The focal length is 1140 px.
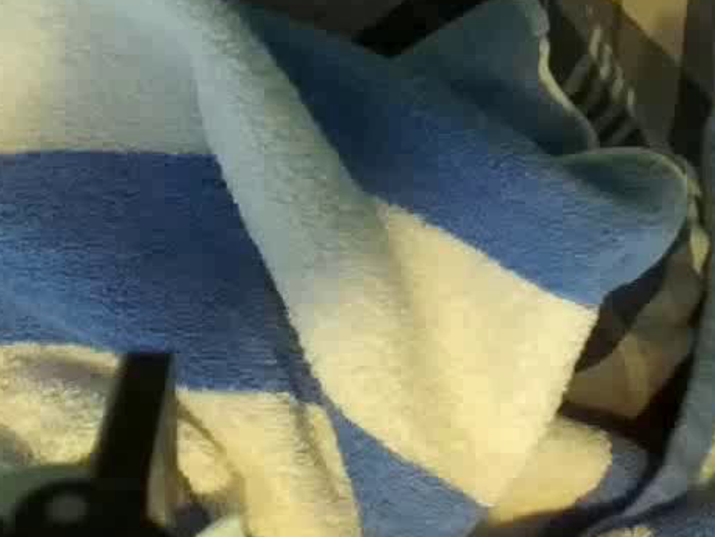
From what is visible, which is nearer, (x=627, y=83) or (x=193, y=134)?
(x=193, y=134)

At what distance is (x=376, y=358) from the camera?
317mm

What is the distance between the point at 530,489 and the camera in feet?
1.32

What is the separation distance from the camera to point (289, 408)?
32.1 centimetres

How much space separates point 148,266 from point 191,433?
0.05 meters

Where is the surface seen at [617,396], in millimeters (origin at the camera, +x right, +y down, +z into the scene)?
(99, 49, 450)

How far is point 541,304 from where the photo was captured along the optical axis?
329mm

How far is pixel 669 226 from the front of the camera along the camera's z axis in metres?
0.34

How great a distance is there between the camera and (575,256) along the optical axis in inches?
12.78

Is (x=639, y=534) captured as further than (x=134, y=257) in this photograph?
Yes

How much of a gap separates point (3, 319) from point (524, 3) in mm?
207

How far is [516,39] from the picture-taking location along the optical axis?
1.280ft

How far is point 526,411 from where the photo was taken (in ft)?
1.11

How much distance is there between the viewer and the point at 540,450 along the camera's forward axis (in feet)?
1.32

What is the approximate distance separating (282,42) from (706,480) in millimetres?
240

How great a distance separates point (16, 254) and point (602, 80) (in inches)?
9.21

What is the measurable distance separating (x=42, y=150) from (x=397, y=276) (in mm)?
105

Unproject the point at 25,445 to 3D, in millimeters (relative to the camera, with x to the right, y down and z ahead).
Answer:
(-90, 48, 303)

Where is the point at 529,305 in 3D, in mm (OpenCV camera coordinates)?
(48, 11, 330)

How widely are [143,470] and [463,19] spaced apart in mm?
282

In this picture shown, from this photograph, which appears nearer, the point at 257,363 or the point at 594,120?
the point at 257,363
